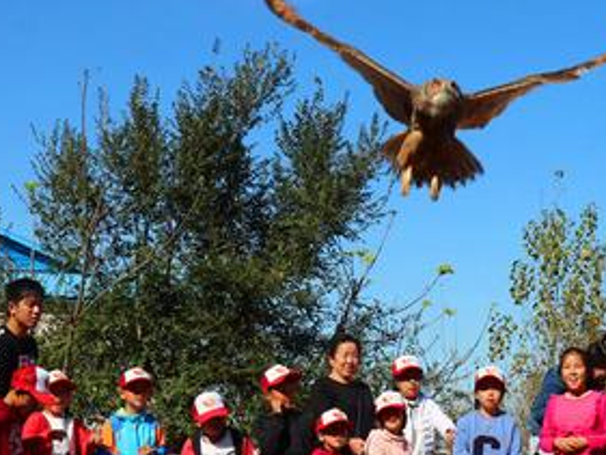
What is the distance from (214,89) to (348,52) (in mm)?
4770

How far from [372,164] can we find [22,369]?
24.4 ft

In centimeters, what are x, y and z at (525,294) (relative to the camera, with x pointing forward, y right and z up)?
(1558, 251, -75)

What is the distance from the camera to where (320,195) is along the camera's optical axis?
14514 mm

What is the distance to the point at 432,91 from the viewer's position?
1037 cm

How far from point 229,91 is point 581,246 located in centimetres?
421

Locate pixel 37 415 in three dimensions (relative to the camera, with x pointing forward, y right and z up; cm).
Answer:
(794, -148, -105)

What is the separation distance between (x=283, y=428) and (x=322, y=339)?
252 inches

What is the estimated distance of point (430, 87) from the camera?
1042cm

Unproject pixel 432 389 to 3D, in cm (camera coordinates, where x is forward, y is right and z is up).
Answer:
(1478, 138, -173)

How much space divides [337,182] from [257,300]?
1536mm

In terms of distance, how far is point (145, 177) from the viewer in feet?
48.0

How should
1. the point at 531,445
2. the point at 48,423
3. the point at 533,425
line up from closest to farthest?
the point at 48,423, the point at 533,425, the point at 531,445

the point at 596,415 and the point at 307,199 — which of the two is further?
the point at 307,199

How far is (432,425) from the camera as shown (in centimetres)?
925

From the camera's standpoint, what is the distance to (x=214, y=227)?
14732mm

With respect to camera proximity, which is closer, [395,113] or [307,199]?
[395,113]

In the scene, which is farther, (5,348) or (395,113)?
(395,113)

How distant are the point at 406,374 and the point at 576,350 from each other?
1125mm

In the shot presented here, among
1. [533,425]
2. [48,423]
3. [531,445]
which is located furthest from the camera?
[531,445]

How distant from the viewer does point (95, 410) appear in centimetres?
1346

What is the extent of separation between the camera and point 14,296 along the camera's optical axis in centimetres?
800

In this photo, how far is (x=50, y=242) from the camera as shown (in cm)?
1458
